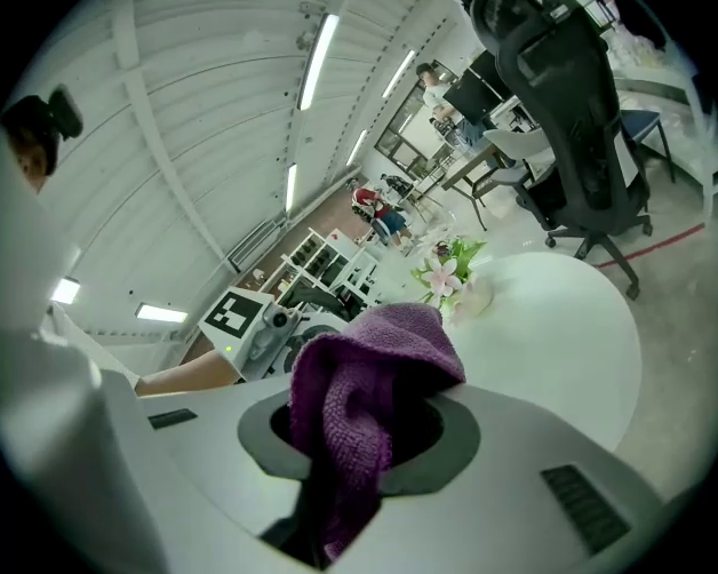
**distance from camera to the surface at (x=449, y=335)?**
0.37 meters.

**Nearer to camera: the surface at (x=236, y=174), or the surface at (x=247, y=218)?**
The surface at (x=236, y=174).

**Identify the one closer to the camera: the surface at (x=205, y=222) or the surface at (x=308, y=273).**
The surface at (x=205, y=222).

